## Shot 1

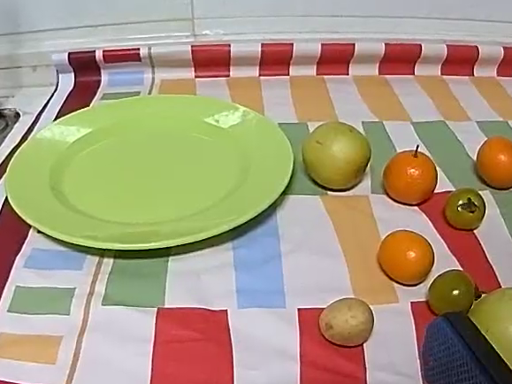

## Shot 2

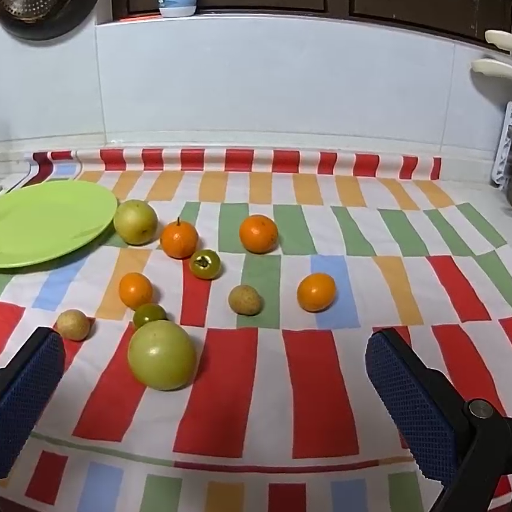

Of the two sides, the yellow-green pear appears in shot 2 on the left.
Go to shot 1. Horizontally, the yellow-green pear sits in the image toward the right.
